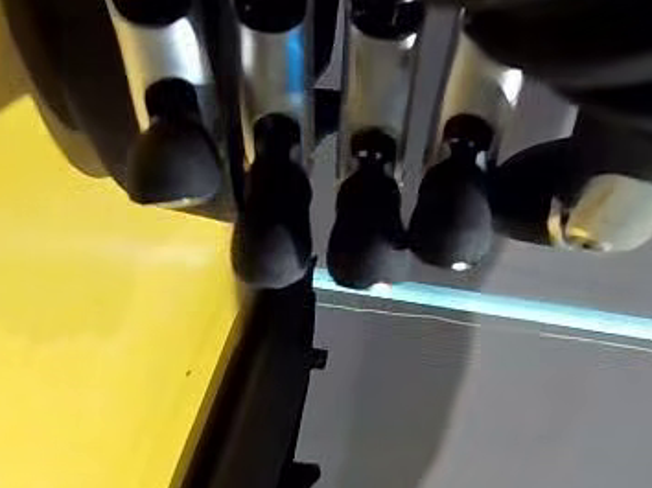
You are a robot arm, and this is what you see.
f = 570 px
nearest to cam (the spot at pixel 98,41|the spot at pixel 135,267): the spot at pixel 98,41
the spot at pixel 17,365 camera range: 5.3 inches
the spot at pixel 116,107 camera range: 5.0 inches
